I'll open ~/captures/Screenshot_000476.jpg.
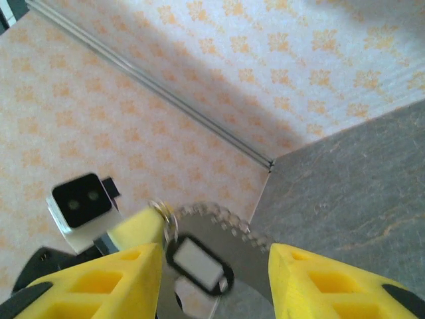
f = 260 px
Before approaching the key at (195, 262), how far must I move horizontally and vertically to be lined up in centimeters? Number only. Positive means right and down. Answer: [-1.3, 6.8]
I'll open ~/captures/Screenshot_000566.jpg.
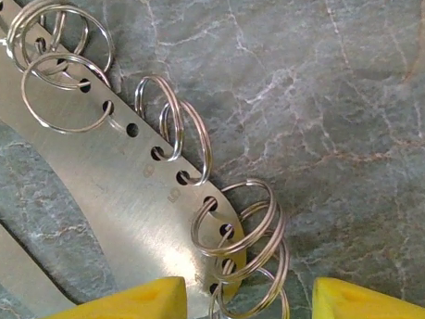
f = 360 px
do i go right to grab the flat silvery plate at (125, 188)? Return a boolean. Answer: false
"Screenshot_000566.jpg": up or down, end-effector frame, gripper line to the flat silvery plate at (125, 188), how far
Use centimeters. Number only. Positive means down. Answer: -1.8
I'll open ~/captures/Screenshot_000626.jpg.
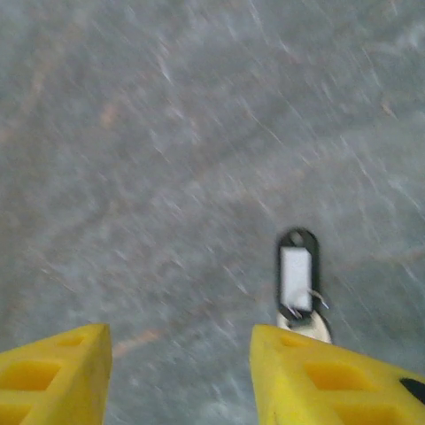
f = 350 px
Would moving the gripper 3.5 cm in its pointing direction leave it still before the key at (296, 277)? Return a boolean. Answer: true
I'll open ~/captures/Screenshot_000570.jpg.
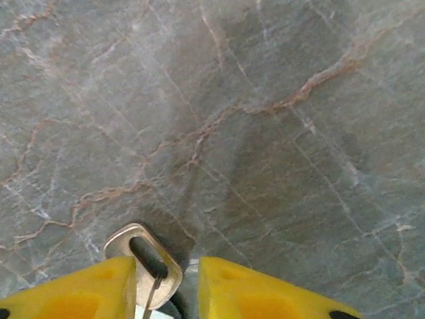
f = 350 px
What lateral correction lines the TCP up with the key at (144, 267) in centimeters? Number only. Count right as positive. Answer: -0.7
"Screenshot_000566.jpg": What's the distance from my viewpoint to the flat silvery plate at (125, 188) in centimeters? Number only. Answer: 10.7
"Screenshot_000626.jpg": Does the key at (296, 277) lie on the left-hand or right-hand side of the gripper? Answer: right
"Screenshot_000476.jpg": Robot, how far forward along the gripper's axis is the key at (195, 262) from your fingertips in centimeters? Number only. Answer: 5.7
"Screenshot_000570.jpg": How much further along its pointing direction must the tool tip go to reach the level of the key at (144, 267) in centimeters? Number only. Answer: 0.7
